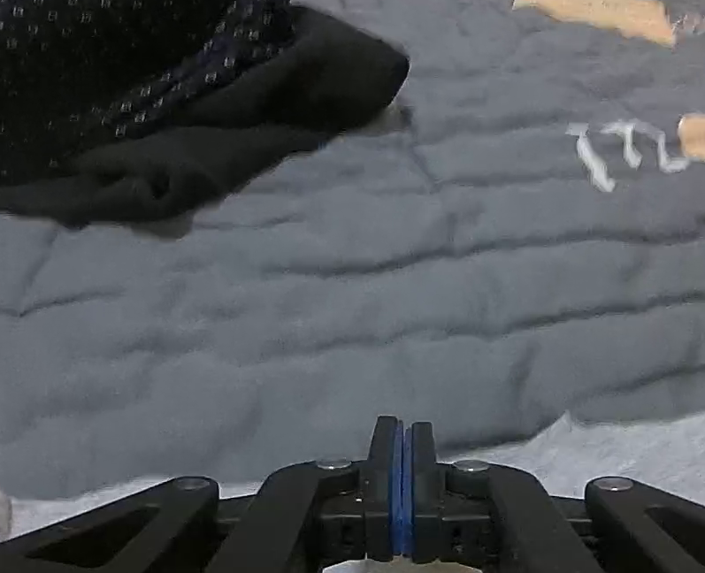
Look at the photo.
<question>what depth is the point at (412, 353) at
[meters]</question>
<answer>0.228</answer>
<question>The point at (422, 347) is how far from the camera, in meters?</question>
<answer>0.230</answer>
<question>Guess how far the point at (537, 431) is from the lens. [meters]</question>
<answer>0.198</answer>
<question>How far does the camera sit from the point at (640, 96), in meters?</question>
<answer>0.442</answer>
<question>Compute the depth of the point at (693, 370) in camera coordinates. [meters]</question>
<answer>0.220</answer>
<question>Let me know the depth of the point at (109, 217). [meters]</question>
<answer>0.296</answer>
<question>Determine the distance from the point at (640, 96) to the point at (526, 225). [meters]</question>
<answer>0.227</answer>
